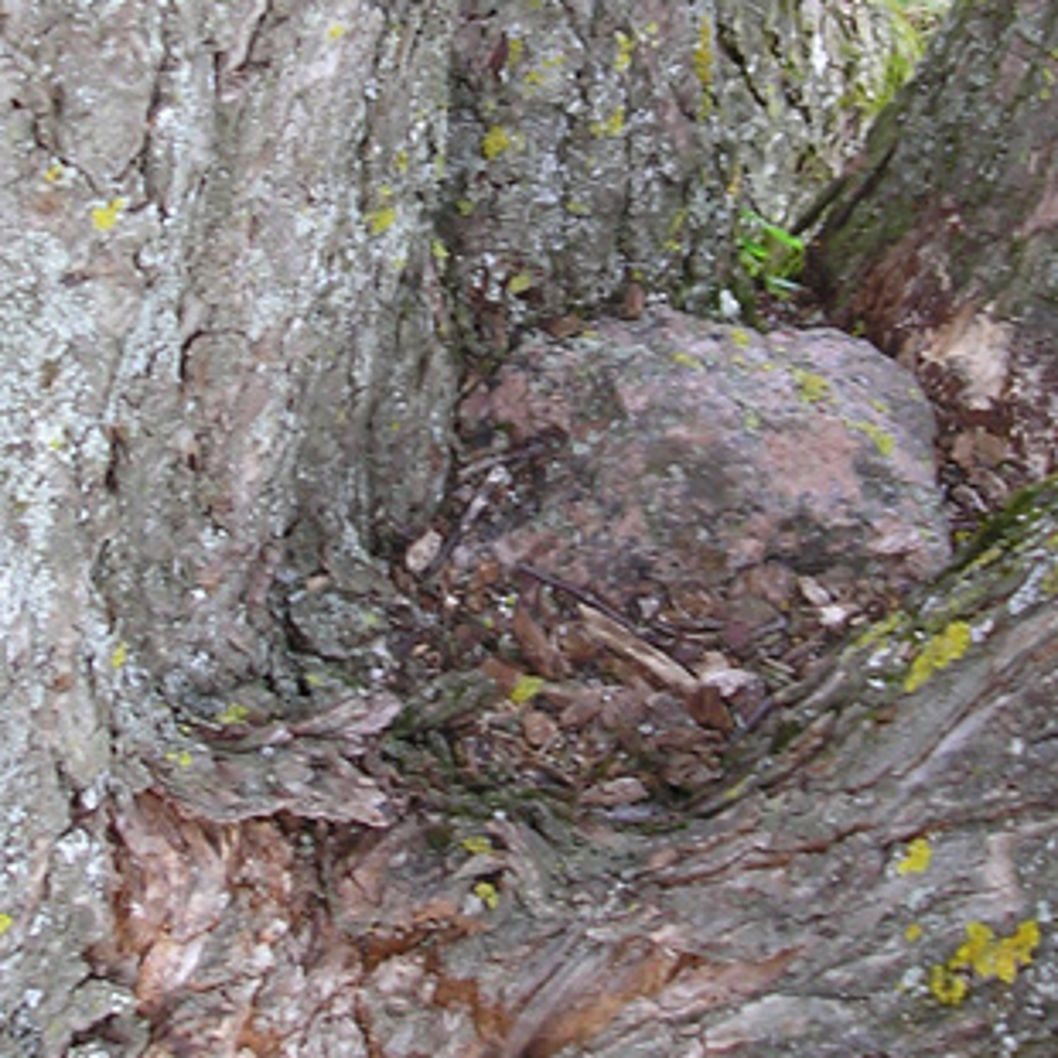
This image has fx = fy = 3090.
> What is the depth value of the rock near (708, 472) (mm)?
1376 millimeters.
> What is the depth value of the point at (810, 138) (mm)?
1660 millimeters.
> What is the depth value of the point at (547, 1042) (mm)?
1186 millimeters.
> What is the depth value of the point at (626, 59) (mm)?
1434 millimeters.
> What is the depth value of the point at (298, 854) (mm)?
1216 millimeters.
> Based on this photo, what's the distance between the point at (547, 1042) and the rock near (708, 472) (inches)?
11.3 inches.
